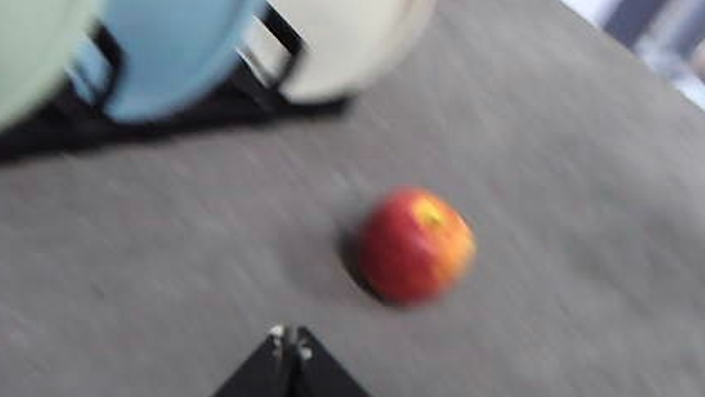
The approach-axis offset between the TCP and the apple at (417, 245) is 33.0cm.
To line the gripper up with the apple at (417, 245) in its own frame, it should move 8.1cm to the right and 12.5cm down.
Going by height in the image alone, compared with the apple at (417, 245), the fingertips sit lower.
